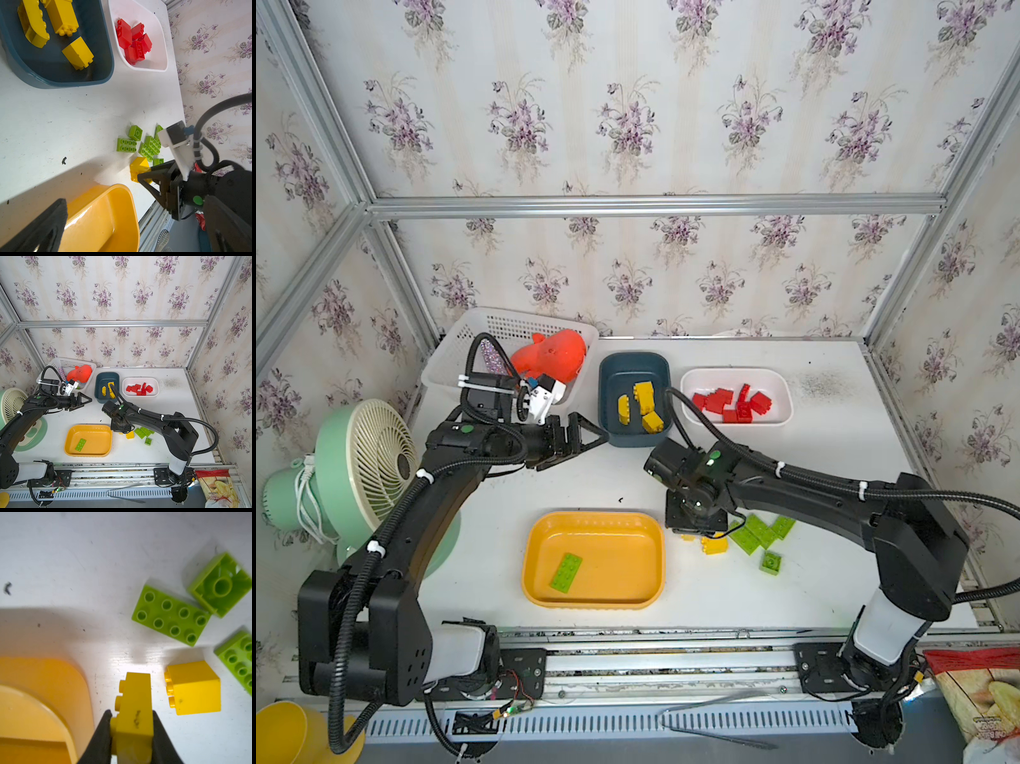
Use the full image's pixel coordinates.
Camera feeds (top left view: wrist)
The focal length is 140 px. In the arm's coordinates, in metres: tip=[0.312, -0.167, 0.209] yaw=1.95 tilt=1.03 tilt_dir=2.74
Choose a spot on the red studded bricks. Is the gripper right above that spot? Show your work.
Red studded bricks: at (123, 35)
Where the gripper would land: (41, 175)
Offset right in the image: about 0.138 m
Offset up in the image: about 0.309 m
Image right, in the arm's axes = (cos(yaw), sin(yaw)) = (cos(1.95), sin(1.95)) = (-0.370, 0.929)
Image up, in the arm's axes = (-sin(yaw), cos(yaw)) = (-0.929, -0.370)
Move = offset right * image right + offset up * image up = 0.138 * (-0.370, 0.929) + 0.309 * (-0.929, -0.370) = (-0.338, 0.014) m
New position = tip + move = (0.312, -0.167) + (-0.338, 0.014) = (-0.026, -0.153) m
Length of the move = sqrt((-0.338)^2 + 0.014^2) = 0.338 m
Lined up (within 0.02 m)? 0.338 >= 0.02, so no
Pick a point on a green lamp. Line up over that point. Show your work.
Green lamp: at (197, 200)
Where the gripper would land: (41, 175)
Offset right in the image: about 0.183 m
Offset up in the image: about -0.042 m
Image right, in the arm's axes = (cos(yaw), sin(yaw)) = (cos(1.95), sin(1.95)) = (-0.370, 0.929)
Image up, in the arm's axes = (-sin(yaw), cos(yaw)) = (-0.929, -0.370)
Move = offset right * image right + offset up * image up = 0.183 * (-0.370, 0.929) + (-0.042) * (-0.929, -0.370) = (-0.029, 0.186) m
New position = tip + move = (0.312, -0.167) + (-0.029, 0.186) = (0.283, 0.019) m
Length of the move = sqrt((-0.029)^2 + 0.186^2) = 0.188 m
Lined up already (within 0.02 m)? 0.188 >= 0.02, so no
